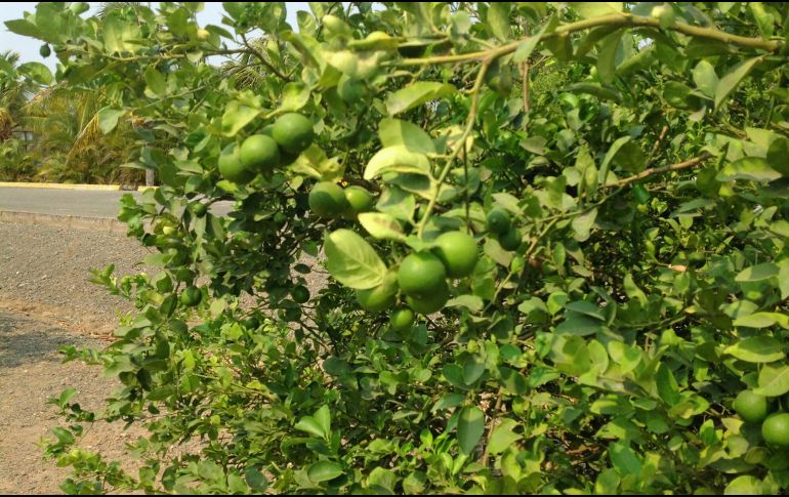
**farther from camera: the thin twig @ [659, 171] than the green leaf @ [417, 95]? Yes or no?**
yes

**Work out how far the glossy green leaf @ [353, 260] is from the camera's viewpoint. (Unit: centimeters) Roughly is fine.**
roughly 105 cm

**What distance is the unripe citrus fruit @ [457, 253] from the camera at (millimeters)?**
roughly 1057 mm

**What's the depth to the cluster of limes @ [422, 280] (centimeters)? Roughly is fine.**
roughly 102 cm

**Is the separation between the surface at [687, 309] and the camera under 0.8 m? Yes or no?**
no

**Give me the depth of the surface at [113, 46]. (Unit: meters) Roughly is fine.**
roughly 1.48 m

